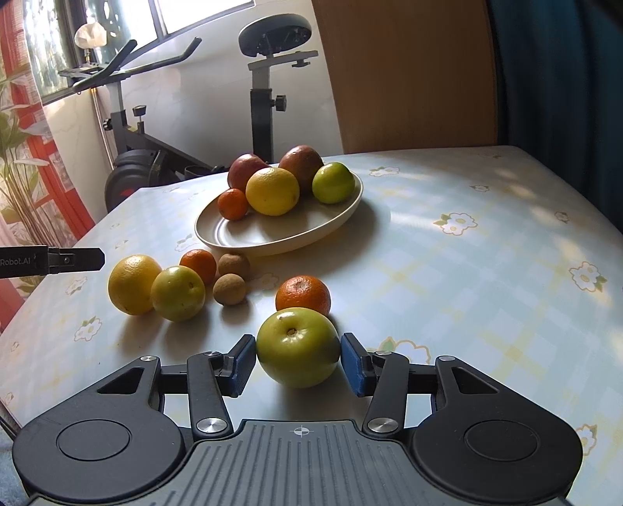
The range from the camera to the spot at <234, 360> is 10.5 centimetres.
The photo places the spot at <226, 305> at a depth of 24.2 centimetres.
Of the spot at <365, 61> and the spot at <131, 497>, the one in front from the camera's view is the spot at <131, 497>.
